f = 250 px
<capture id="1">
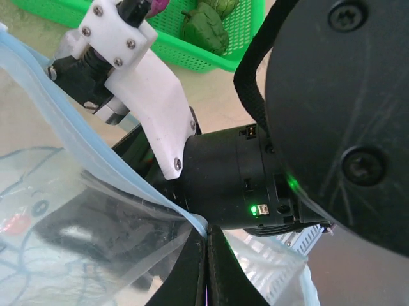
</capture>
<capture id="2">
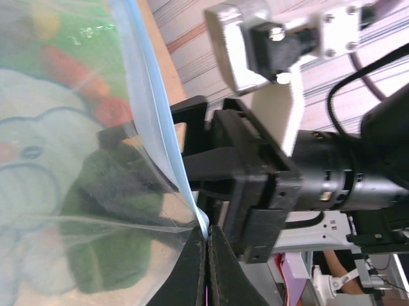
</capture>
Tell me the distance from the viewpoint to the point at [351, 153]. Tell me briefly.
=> 156 mm.
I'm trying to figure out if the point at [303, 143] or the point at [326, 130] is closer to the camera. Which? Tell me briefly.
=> The point at [303, 143].
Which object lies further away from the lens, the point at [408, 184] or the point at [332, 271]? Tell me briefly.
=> The point at [332, 271].
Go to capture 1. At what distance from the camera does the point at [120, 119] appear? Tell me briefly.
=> Maybe 125 mm.
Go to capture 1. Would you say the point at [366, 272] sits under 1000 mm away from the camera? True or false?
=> True
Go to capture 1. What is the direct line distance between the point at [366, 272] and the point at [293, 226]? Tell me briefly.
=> About 619 mm apart.
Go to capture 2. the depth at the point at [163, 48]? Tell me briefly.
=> 723 mm, roughly.
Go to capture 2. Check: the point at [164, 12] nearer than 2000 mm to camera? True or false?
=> True
